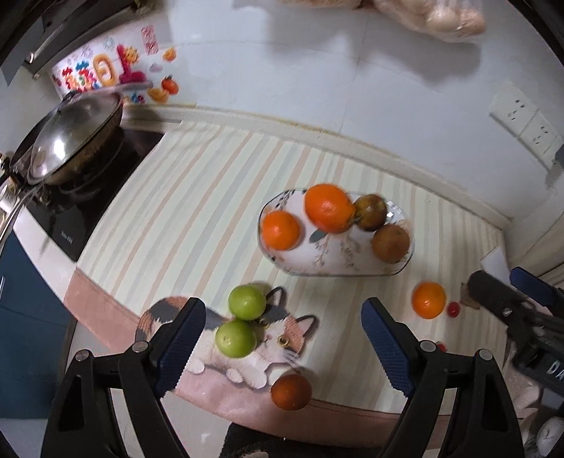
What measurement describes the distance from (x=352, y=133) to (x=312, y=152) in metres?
0.102

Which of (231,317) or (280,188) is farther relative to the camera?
(280,188)

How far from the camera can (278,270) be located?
0.361m

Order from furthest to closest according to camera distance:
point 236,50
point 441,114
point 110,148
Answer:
point 110,148 → point 236,50 → point 441,114

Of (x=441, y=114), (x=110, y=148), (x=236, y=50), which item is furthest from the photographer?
(x=110, y=148)

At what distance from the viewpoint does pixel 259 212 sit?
1.346ft

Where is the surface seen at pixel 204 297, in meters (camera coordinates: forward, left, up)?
(0.334, 0.124, -0.108)

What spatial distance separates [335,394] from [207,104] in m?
0.665

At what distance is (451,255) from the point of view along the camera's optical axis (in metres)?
0.383

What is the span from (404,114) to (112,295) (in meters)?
0.649

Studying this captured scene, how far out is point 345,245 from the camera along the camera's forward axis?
0.377 metres

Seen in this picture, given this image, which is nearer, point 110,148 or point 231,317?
point 231,317

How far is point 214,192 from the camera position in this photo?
430mm

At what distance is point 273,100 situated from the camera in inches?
17.12

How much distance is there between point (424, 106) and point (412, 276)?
1.055ft

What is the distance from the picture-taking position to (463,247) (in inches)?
15.43

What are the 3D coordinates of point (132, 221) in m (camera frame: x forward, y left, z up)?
(0.392, 0.307, 0.017)

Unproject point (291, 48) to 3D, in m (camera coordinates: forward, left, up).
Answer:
(0.315, -0.017, 0.328)

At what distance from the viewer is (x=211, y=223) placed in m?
0.396

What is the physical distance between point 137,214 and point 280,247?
312 millimetres

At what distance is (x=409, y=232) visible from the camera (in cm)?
40.4

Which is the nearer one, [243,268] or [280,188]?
[243,268]

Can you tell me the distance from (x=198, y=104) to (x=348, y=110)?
0.374m
